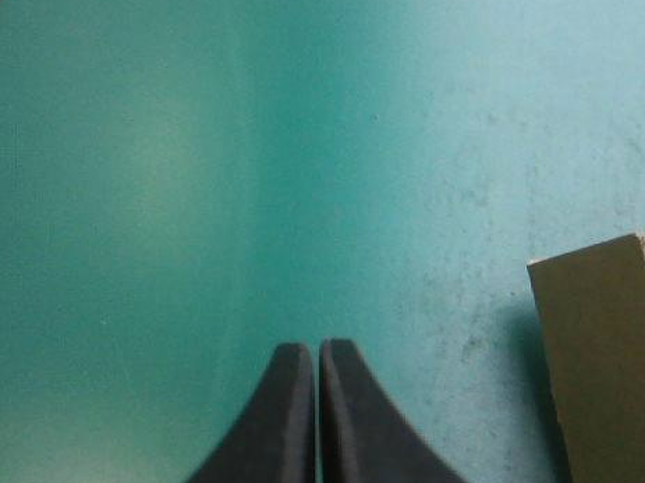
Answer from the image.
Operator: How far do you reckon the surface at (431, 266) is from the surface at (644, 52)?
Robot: I get 17.7 cm.
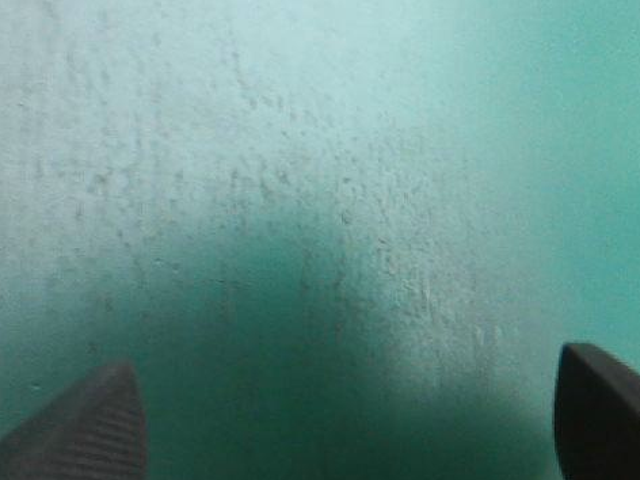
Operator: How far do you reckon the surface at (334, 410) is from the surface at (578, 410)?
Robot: I get 5.1 cm.
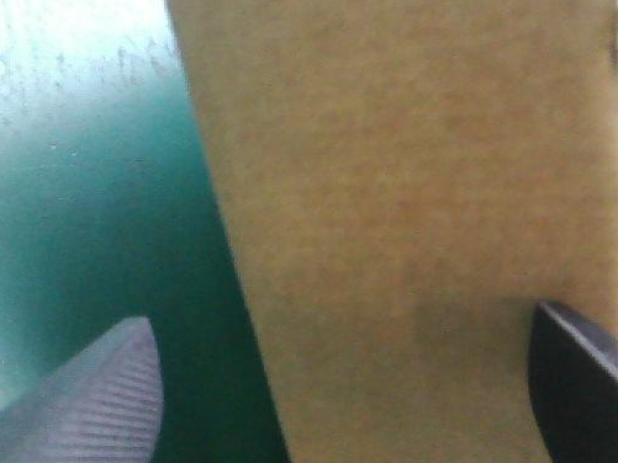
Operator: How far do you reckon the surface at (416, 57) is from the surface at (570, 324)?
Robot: I get 5.6 cm.
